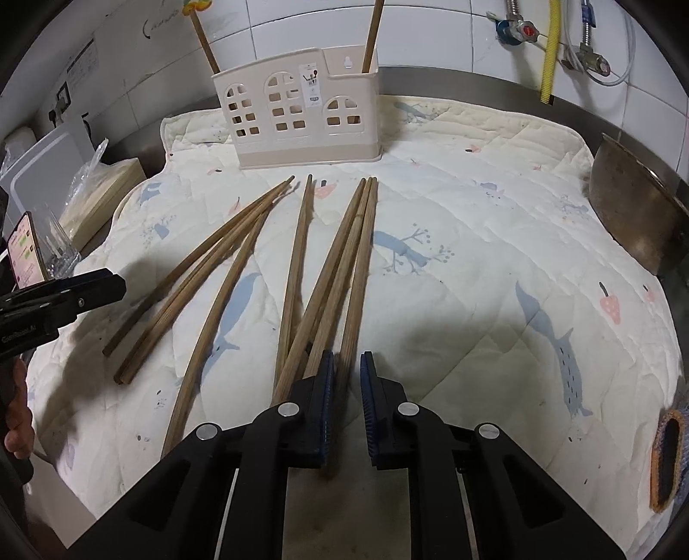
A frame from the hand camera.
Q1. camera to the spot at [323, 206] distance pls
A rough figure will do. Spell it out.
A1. Twenty-two centimetres

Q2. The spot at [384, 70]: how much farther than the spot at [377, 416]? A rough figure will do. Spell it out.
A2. Twenty centimetres

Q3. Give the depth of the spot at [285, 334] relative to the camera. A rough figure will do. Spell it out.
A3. Fourteen centimetres

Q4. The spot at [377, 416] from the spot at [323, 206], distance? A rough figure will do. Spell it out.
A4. Nineteen centimetres

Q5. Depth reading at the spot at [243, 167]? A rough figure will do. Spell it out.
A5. Thirty-one centimetres

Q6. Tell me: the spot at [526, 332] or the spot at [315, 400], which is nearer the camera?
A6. The spot at [315, 400]

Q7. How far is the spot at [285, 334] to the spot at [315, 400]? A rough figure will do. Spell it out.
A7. Six centimetres

